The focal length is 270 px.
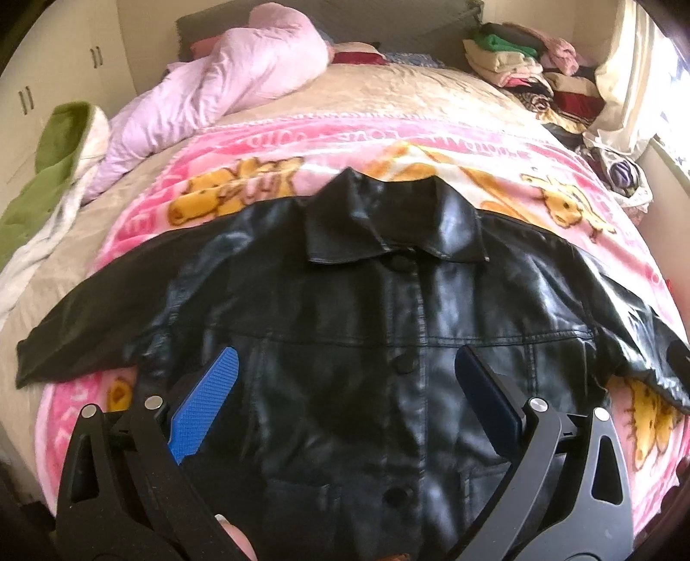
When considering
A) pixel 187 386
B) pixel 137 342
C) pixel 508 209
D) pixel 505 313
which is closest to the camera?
pixel 187 386

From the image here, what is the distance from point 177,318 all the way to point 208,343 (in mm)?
43

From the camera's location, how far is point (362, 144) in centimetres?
42.0

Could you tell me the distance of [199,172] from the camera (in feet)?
1.287

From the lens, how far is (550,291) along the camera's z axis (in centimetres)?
22.1

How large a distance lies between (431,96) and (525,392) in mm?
913

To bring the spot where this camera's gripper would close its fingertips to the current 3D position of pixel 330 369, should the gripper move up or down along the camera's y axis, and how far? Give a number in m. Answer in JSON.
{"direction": "down", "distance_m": 0.039}

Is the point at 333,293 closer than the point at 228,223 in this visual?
Yes

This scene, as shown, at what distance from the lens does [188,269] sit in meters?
0.233

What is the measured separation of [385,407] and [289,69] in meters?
0.920

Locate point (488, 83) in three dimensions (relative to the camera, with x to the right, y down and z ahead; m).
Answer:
(0.833, -1.111, 1.069)

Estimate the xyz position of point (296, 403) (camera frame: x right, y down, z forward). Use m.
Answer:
(-0.037, 0.099, 0.187)

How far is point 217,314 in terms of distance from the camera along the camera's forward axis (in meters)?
0.222

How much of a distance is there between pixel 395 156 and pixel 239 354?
1.204ft

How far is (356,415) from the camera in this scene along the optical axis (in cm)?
17.8

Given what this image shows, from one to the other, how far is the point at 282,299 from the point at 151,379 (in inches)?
5.95

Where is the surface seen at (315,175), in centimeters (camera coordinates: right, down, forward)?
(-4.2, -14.4, 36.4)

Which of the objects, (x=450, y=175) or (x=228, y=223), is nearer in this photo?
(x=228, y=223)

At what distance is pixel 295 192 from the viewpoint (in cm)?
34.8

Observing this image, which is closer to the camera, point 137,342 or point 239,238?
point 137,342

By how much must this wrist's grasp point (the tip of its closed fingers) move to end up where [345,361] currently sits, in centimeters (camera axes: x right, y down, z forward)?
(0.1, 3.4, 7.4)

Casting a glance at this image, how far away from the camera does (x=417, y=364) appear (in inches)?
7.80

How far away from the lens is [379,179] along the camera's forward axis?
362 millimetres

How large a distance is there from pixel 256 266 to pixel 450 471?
250mm

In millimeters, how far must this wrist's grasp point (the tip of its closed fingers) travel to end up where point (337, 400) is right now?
83

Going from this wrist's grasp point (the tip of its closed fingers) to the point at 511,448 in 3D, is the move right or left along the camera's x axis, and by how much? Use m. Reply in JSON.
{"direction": "right", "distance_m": 0.052}

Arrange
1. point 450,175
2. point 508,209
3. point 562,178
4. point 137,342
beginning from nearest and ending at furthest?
point 137,342, point 508,209, point 450,175, point 562,178
